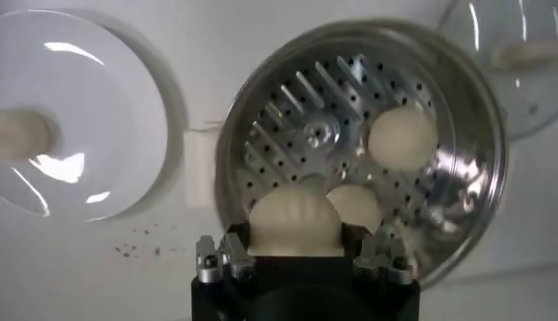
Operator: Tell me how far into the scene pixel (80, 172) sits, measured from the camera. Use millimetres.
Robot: around 476 millimetres
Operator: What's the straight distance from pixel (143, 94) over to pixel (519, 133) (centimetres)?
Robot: around 65.1 centimetres
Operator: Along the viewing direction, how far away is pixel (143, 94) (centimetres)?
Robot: around 44.1 centimetres
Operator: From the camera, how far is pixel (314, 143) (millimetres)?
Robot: around 343 millimetres
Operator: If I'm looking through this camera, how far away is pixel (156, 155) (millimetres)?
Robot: around 462 millimetres
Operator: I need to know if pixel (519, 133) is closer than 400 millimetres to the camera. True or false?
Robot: false
